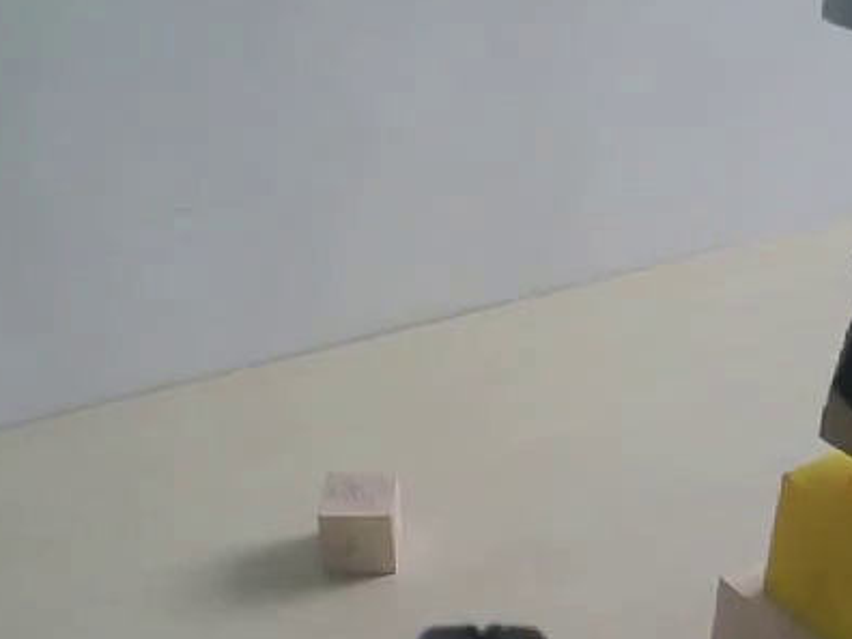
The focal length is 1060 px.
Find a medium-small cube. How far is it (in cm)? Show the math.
Pixel: (362, 502)
Endpoints: (360, 474), (360, 573)
Span in pixels = 573 - 474 = 99 px
Real span ≈ 5.3 cm
Depth = focal length × real span / span in pixels = 1060 × 5.3 / 99 = 56.7 cm
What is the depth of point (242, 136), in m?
0.670
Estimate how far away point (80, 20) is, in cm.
59.7
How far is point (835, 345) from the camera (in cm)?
76.1
